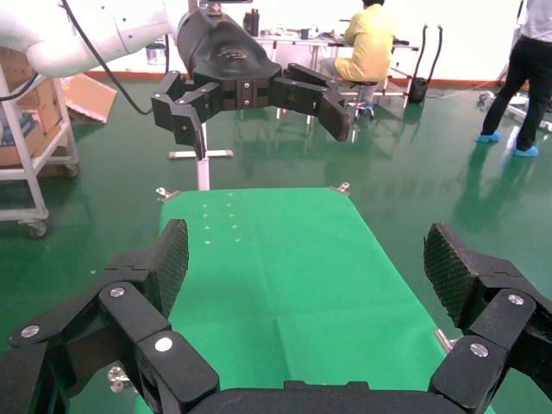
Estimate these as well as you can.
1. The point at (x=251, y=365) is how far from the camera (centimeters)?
70 centimeters
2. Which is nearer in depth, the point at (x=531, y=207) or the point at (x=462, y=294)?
The point at (x=462, y=294)
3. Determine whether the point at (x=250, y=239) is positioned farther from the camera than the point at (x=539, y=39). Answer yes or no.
No
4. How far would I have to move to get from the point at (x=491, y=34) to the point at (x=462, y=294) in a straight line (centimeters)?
494 centimeters
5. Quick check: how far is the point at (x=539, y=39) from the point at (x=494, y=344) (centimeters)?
288 centimeters
